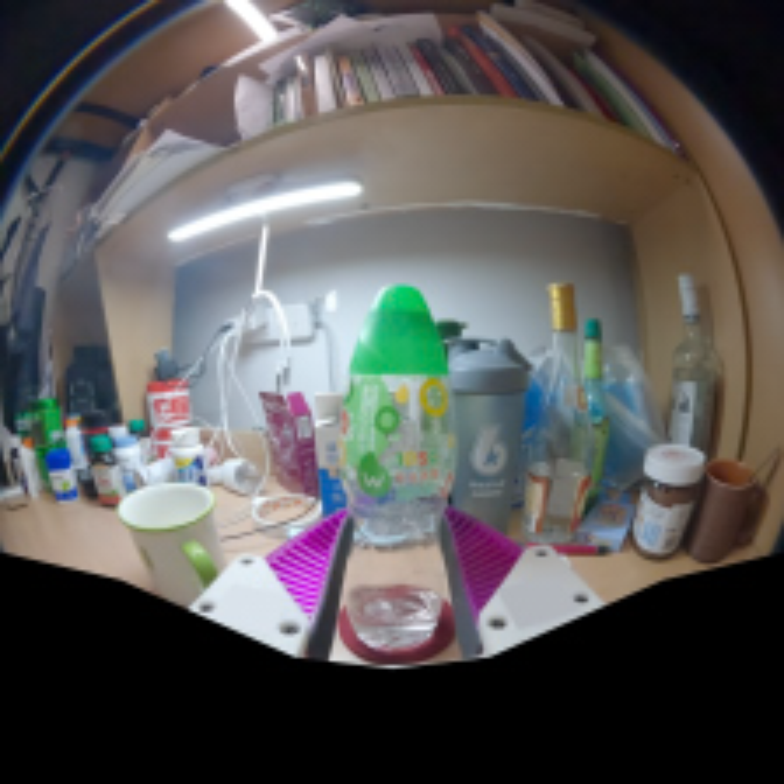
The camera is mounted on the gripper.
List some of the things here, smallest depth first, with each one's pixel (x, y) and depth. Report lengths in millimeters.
1. white mug: [173, 526], 160 mm
2. glass bottle: [558, 481], 262 mm
3. gray shaker bottle: [488, 376], 275 mm
4. glass bottle: [593, 330], 303 mm
5. magenta package: [292, 428], 406 mm
6. white power strip: [264, 327], 618 mm

